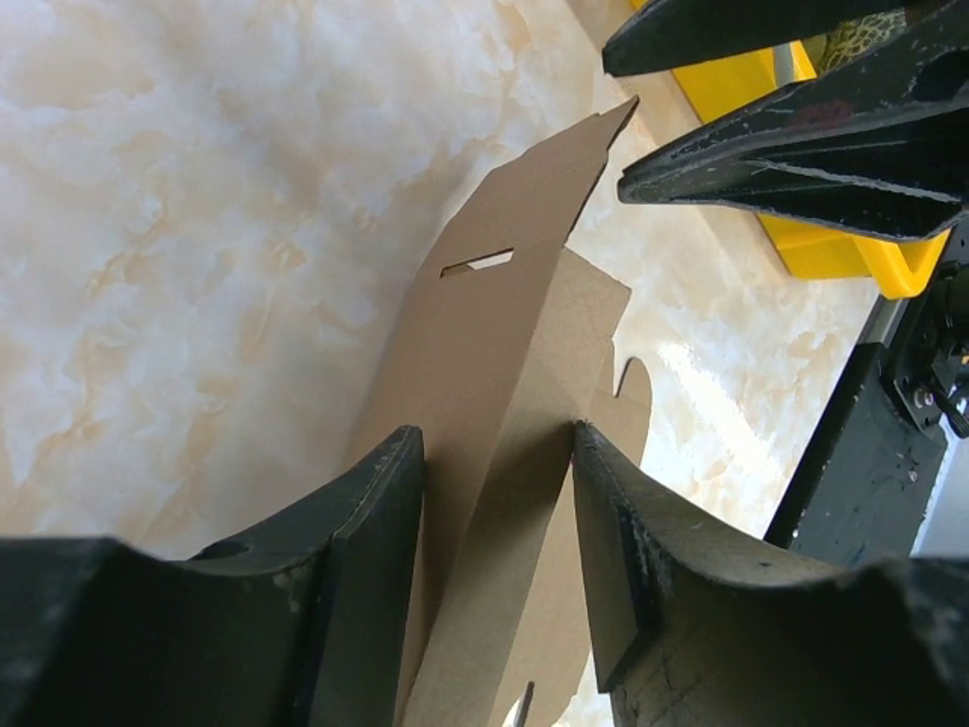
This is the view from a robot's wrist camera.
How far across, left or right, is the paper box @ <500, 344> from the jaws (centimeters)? right by 0.1
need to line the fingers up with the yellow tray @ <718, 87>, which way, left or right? right
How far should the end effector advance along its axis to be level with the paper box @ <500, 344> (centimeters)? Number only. 1.6
